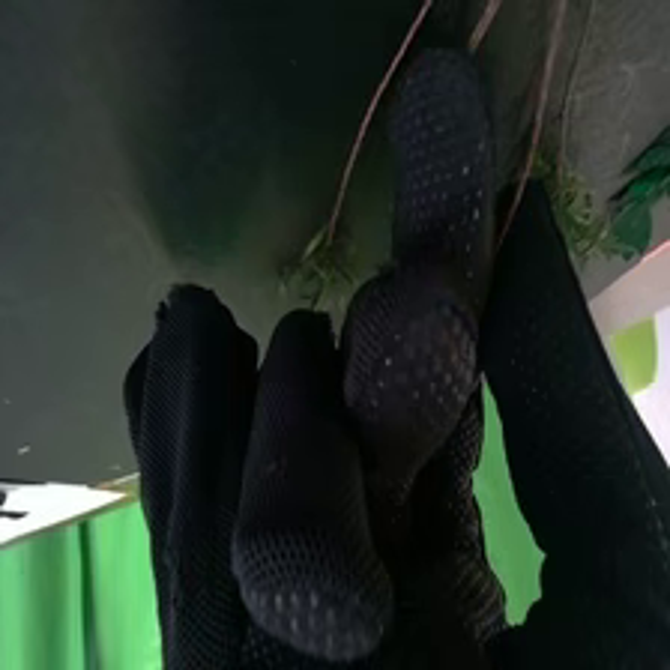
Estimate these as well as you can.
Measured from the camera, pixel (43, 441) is 182 millimeters away.
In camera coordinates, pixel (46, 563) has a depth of 1108 millimeters.
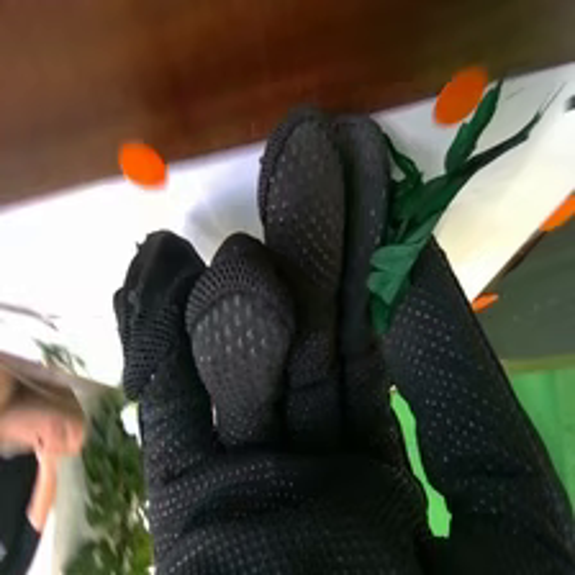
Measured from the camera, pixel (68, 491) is 2605 millimeters away.
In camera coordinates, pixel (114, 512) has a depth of 2665 millimeters.
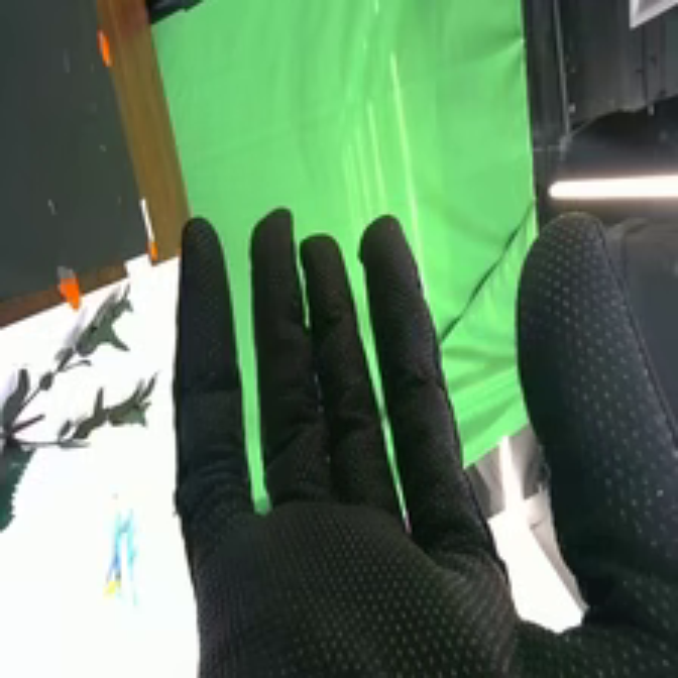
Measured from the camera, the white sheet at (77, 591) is 207 millimeters away.
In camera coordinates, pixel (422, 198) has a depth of 1328 millimeters.
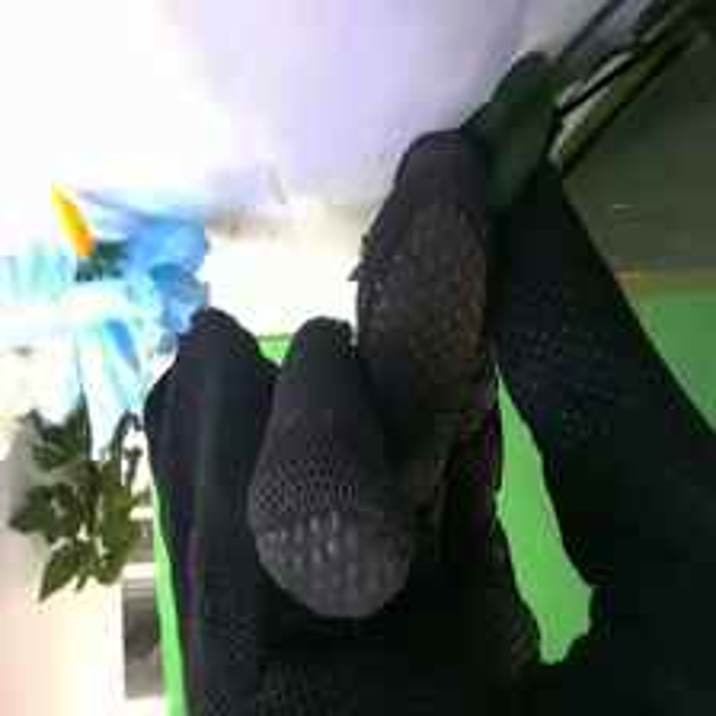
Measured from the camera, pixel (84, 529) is 2583 millimeters away.
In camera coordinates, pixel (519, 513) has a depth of 1196 millimeters.
